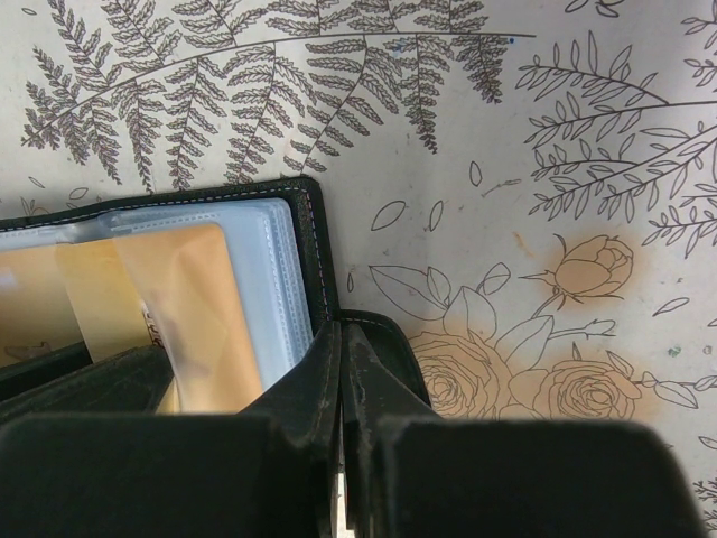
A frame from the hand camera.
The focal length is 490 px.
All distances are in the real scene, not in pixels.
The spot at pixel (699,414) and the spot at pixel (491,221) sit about 7.8 centimetres from each other.
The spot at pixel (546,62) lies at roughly 11.5 centimetres from the camera.
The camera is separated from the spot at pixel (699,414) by 13.3 centimetres.
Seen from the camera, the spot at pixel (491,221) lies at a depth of 13.1 centimetres.
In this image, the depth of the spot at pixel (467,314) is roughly 14.2 centimetres.
